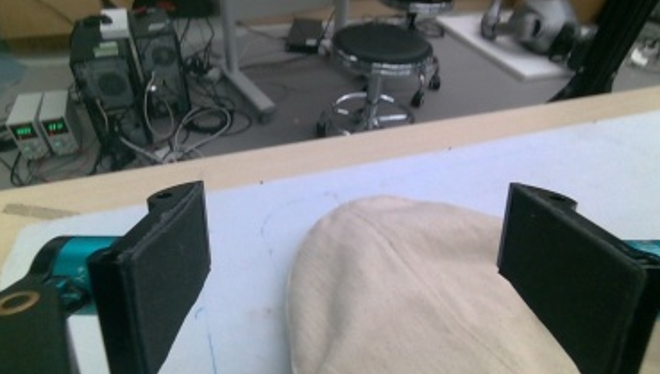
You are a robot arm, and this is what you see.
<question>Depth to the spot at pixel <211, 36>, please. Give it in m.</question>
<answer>2.282</answer>
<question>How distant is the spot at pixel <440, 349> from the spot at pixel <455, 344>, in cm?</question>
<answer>0.9</answer>
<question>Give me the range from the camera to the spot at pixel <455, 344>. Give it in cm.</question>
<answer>20.5</answer>
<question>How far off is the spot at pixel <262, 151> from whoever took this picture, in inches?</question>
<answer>16.4</answer>
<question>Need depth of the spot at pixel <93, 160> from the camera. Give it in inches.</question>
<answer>54.9</answer>
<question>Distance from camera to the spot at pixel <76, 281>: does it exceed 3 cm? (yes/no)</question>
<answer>yes</answer>
